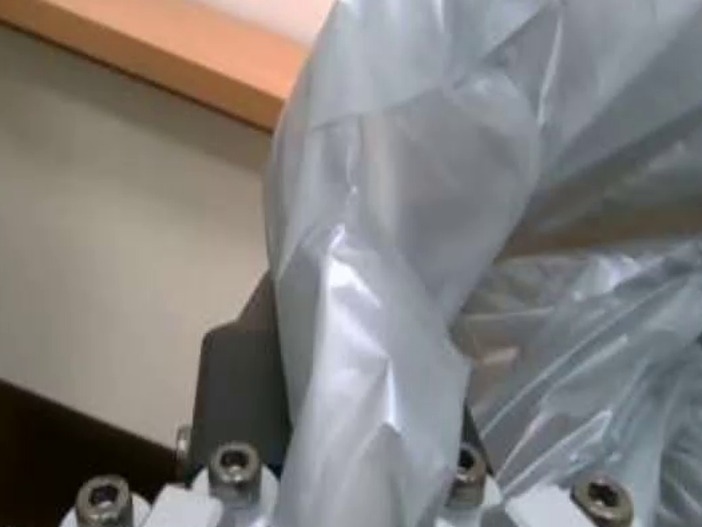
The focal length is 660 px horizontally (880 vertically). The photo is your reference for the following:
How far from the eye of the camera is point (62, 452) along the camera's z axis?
0.647 metres

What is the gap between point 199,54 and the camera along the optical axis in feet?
1.041

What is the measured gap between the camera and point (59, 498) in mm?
607

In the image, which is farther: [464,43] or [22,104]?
[22,104]

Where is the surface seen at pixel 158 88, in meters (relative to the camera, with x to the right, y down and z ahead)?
(-0.093, -0.063, 0.307)

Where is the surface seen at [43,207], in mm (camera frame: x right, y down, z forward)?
(-158, -22, 318)

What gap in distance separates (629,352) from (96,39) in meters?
0.236

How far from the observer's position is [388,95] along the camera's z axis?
13.2 cm

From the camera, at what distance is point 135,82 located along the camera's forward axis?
0.306 metres

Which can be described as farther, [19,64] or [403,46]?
[19,64]

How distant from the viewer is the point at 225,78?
0.293 m

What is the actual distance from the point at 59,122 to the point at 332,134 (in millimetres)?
230

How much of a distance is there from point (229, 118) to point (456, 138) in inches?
7.73

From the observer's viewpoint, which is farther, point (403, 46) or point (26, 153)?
point (26, 153)

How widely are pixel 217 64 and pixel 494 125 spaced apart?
0.202 m

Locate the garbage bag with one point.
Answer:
[568,155]

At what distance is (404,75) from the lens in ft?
0.437

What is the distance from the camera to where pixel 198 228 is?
326 millimetres
